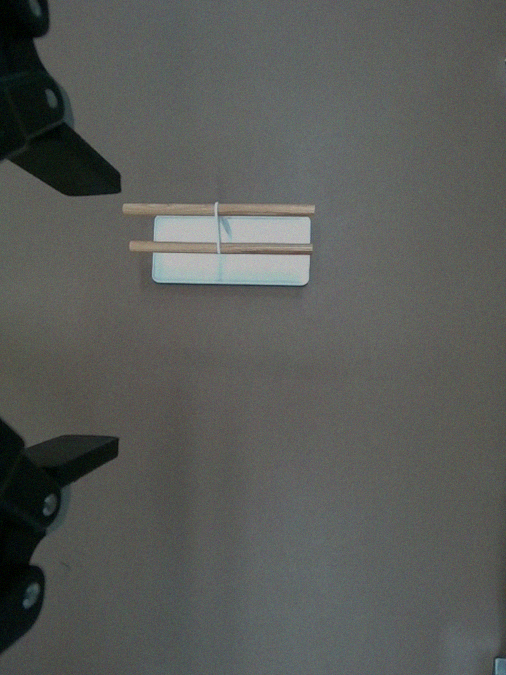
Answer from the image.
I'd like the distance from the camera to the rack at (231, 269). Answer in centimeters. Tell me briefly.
Approximately 62.0 cm.

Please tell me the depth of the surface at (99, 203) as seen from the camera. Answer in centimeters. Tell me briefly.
I'd say 64.3 cm.

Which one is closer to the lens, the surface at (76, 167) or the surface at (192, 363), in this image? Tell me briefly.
The surface at (76, 167).

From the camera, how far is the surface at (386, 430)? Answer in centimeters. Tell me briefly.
The surface at (386, 430) sits about 60.3 cm away.

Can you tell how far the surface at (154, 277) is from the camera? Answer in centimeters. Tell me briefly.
That's 62.8 cm.

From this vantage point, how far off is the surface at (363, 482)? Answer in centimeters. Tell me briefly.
Maybe 60.3 cm.

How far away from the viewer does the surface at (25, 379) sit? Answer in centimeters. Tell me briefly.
Close to 64.2 cm.

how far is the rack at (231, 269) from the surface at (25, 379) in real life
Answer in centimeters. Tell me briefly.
They're about 36.8 cm apart.

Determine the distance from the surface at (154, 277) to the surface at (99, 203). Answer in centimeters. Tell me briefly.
Estimated: 15.3 cm.

